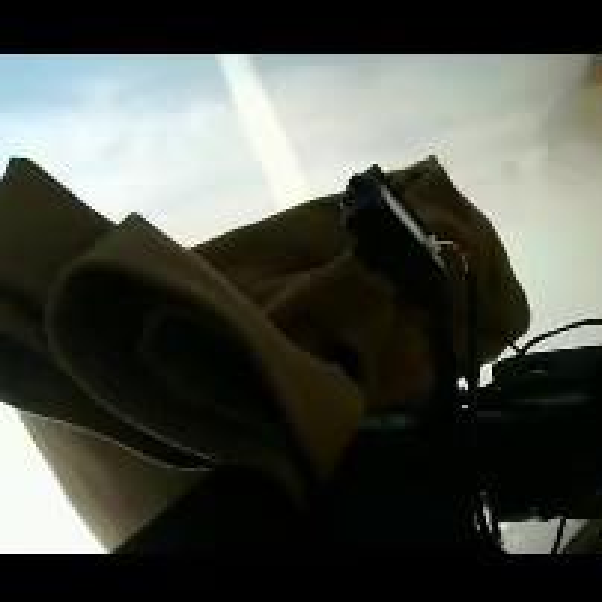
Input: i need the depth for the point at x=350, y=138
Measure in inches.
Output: 23.6 inches
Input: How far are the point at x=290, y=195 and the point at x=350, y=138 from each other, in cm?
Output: 9.2 centimetres
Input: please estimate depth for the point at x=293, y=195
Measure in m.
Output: 0.543 metres
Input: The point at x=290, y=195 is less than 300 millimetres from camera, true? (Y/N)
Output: N
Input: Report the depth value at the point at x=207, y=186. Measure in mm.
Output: 497 millimetres
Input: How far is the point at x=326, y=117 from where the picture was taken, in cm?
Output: 58.8 centimetres
